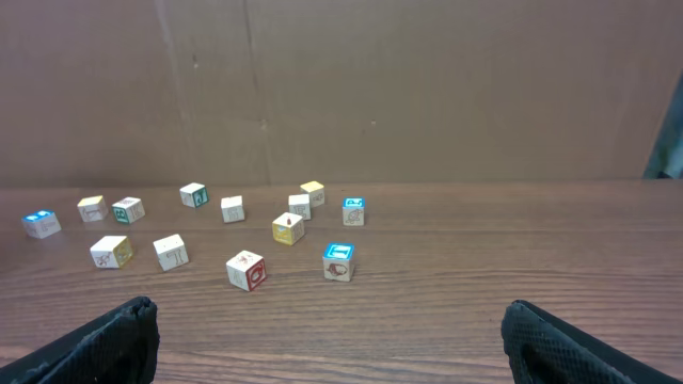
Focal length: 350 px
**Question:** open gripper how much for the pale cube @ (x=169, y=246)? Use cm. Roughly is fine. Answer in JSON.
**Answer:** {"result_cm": 3}

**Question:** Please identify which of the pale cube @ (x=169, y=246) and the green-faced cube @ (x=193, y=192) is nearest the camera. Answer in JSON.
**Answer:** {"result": "pale cube"}

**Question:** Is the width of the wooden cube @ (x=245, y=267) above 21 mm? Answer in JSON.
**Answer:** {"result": true}

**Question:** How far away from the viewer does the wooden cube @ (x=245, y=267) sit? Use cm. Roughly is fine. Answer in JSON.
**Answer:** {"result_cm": 38}

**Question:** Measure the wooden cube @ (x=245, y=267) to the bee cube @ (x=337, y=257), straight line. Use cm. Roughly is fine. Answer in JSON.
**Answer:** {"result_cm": 10}

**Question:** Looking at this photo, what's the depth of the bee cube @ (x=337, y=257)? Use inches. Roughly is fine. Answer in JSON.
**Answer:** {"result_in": 15}

